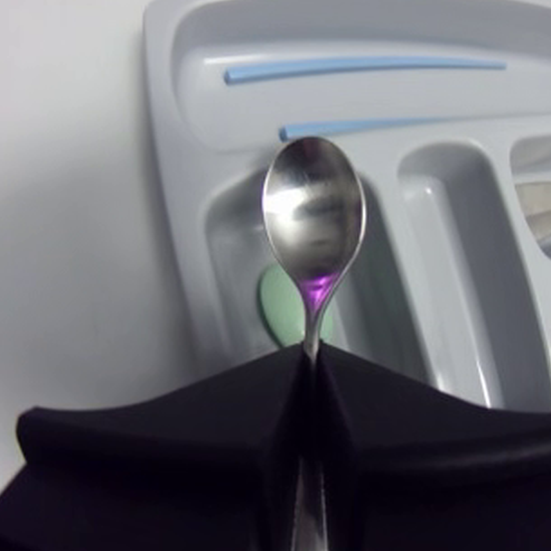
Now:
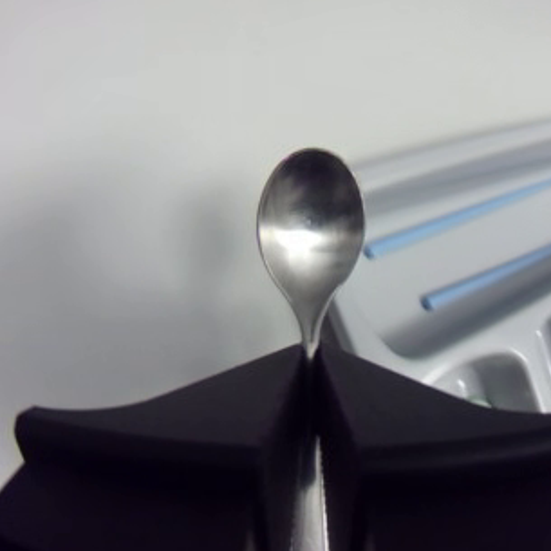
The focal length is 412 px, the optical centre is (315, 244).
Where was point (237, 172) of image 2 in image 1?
[128, 7]
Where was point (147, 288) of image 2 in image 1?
[19, 95]
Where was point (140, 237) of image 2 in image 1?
[28, 56]
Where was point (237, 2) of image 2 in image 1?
out of view
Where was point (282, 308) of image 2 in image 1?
[131, 117]
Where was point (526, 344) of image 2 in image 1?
[388, 166]
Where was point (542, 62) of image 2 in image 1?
out of view
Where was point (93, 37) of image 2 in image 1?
out of view
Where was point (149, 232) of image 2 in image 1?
[36, 51]
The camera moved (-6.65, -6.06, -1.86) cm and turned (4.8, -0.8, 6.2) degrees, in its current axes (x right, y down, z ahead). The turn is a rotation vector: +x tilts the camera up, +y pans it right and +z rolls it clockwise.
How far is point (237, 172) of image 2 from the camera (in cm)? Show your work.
In image 1: (128, 7)
Lens distortion: too large to triangulate
Depth ≈ 19.8 cm
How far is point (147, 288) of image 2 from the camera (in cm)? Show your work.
In image 1: (19, 95)
Lens distortion: too large to triangulate
Depth ≈ 16.9 cm
